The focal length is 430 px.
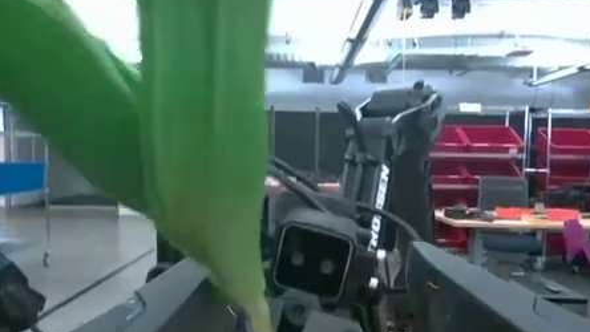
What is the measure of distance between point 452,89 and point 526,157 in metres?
1.033

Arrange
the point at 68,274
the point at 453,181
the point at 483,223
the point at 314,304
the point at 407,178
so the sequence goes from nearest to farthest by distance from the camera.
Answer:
the point at 314,304
the point at 407,178
the point at 483,223
the point at 68,274
the point at 453,181

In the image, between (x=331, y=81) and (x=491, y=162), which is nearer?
(x=491, y=162)

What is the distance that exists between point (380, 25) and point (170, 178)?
5.073 meters

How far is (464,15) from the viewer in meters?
4.738

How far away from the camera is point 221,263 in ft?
0.257

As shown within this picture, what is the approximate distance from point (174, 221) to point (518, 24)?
546.3 cm

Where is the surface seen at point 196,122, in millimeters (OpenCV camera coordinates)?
(-15, -6, 64)

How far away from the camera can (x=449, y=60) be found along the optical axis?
482.9 cm

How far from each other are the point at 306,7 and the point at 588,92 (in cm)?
315.7

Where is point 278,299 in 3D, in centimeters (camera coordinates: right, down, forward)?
(-1.0, 8.0, 25.3)

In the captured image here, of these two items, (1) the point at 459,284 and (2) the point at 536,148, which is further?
(2) the point at 536,148

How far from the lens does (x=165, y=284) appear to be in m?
0.076

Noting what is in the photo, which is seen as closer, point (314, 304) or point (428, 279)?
point (428, 279)

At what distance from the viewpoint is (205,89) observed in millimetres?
62

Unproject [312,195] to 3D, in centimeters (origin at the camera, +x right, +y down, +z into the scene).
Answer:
(1.4, 2.3, 33.4)

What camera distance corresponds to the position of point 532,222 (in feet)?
9.495

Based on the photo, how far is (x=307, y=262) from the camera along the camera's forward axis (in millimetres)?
262

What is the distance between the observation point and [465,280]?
0.083 meters

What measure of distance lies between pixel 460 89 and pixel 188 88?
5106 millimetres

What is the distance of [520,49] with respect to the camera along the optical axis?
188.42 inches

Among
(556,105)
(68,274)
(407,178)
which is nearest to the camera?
(407,178)

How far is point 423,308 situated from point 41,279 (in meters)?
4.140
